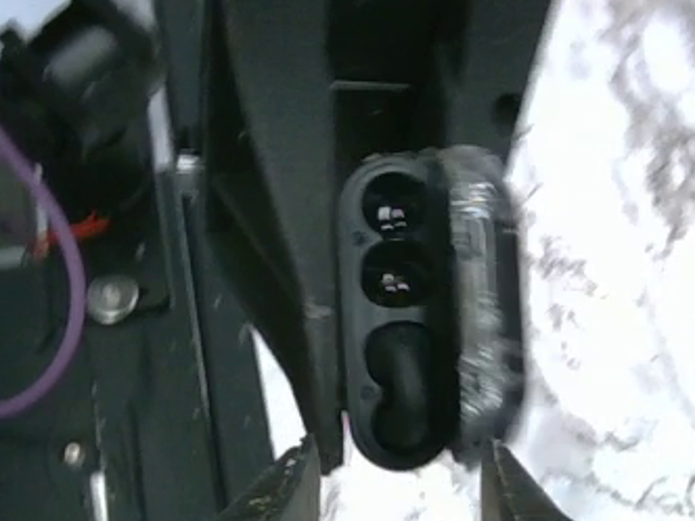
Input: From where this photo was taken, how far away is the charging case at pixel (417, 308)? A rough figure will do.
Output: The range from the camera to the charging case at pixel (417, 308) is 180 millimetres.
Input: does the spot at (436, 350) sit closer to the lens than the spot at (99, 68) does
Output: yes
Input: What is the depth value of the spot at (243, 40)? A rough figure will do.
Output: From the lens, the spot at (243, 40) is about 169 millimetres away.
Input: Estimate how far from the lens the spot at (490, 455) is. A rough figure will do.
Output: The depth of the spot at (490, 455) is 133 millimetres.
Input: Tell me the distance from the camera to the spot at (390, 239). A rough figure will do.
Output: The spot at (390, 239) is at a depth of 182 millimetres.
